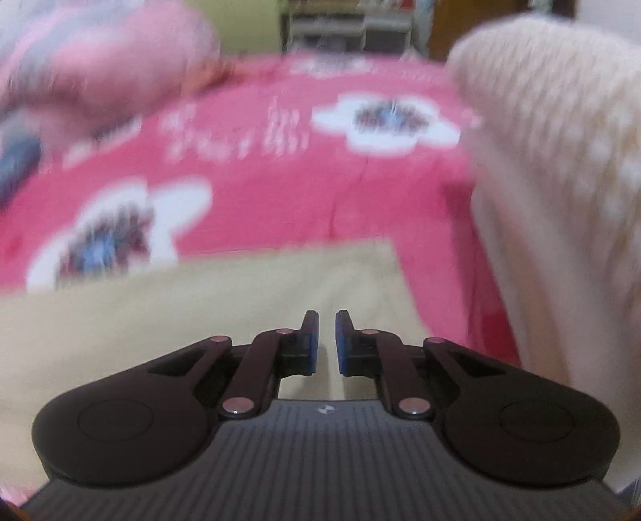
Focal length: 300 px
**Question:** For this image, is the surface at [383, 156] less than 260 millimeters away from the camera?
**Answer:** No.

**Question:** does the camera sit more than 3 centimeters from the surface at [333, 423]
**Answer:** Yes.

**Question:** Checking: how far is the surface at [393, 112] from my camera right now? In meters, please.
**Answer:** Approx. 0.447 meters.

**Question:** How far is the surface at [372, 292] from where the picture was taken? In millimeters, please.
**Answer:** Approx. 203 millimeters.

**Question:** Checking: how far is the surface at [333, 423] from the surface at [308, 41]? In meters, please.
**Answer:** Approx. 2.012 meters.

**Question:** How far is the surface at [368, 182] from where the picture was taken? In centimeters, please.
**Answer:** Approx. 30.6 centimeters.

